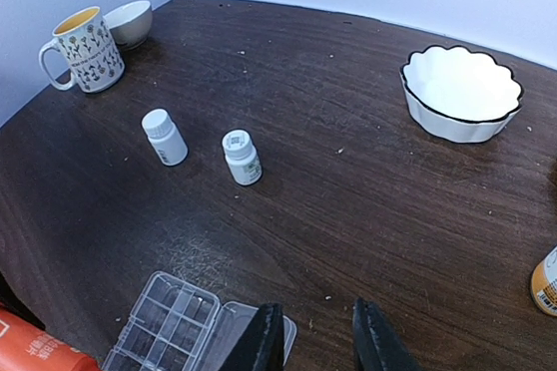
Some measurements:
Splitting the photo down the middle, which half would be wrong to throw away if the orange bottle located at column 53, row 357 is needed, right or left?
left

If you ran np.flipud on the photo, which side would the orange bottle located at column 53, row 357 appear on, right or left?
left

